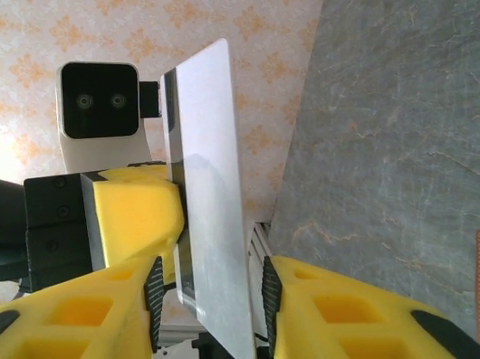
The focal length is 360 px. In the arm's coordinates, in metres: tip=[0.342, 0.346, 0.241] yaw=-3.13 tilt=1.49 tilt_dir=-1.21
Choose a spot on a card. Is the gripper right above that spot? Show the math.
Card: at (206, 187)
Going straight down, the gripper lands at: (243, 274)
Error right in the picture: about 0.004 m
Error up in the picture: about 0.024 m
Picture right, in the arm's axes = (cos(yaw), sin(yaw)) = (cos(-3.13), sin(-3.13)) = (-1.000, -0.012)
Picture up, in the arm's axes = (-sin(yaw), cos(yaw)) = (0.012, -1.000)
Move = error right * picture right + error up * picture up = 0.004 * (-1.000, -0.012) + 0.024 * (0.012, -1.000) = (-0.004, -0.024) m
Target = tip + move = (0.342, 0.346) + (-0.004, -0.024) = (0.338, 0.322) m
Distance to move = sqrt((-0.004)^2 + (-0.024)^2) = 0.024 m
Lined up (within 0.02 m)? 0.024 >= 0.02, so no
